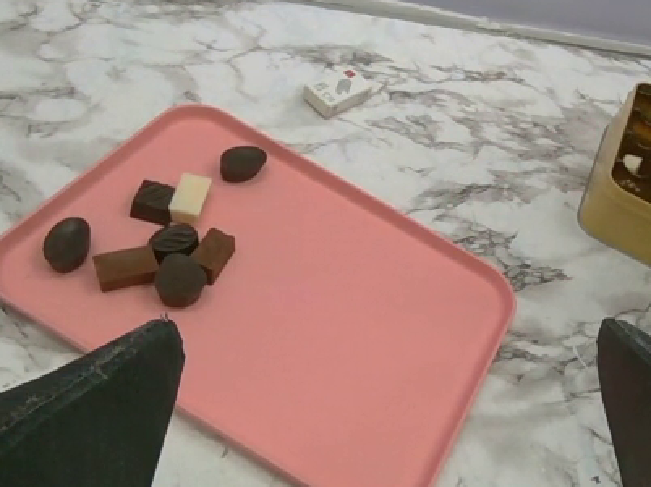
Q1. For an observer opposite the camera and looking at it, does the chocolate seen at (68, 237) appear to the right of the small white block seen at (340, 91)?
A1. yes

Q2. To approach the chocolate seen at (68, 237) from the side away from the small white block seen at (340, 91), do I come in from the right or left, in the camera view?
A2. left

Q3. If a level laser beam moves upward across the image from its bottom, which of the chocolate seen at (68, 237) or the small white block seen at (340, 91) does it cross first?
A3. the chocolate

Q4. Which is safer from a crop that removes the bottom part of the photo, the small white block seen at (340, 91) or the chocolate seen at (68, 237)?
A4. the small white block

